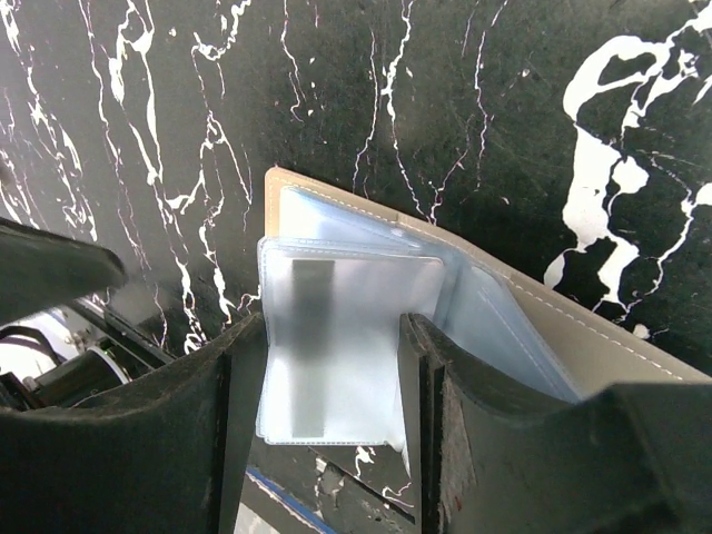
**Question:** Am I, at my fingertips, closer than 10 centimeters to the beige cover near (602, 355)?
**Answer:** yes

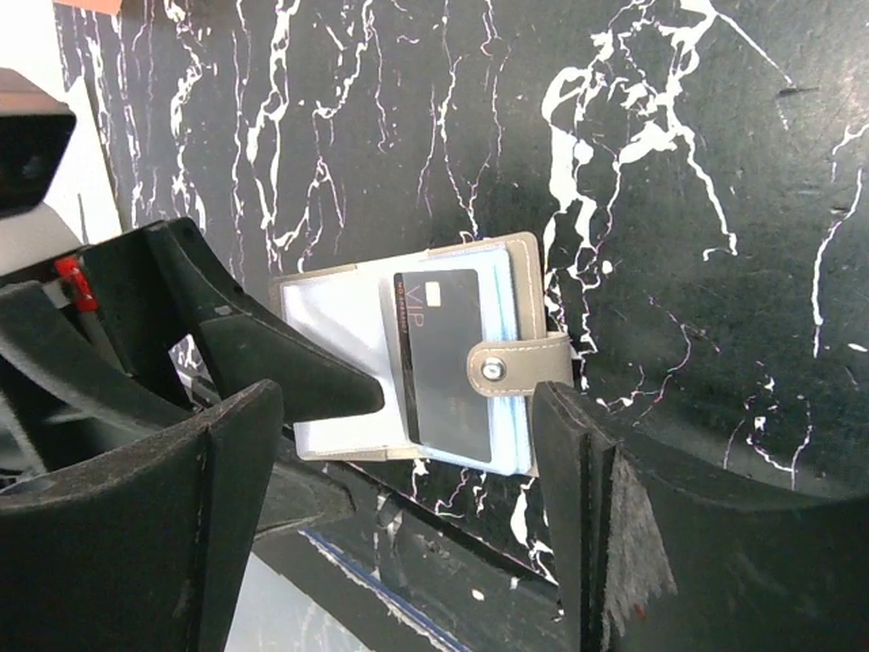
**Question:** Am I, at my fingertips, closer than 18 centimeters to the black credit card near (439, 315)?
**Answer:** yes

